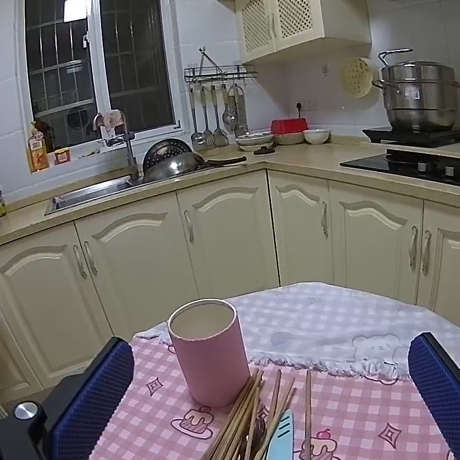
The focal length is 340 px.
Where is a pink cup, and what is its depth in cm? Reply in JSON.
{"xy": [208, 359], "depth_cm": 34.3}
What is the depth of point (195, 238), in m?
1.412
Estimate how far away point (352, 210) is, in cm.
113.7
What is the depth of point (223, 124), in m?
1.919
